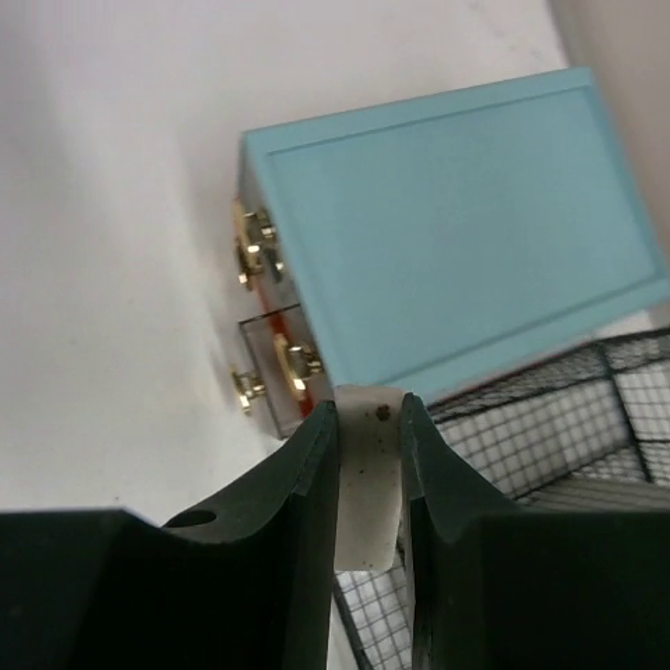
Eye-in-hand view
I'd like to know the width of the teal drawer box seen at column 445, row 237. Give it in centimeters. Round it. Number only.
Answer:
16
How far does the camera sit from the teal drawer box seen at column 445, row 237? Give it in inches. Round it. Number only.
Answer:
12
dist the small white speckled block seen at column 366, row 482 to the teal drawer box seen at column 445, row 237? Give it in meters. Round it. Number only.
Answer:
0.19
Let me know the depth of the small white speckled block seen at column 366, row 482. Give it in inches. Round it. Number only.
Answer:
6
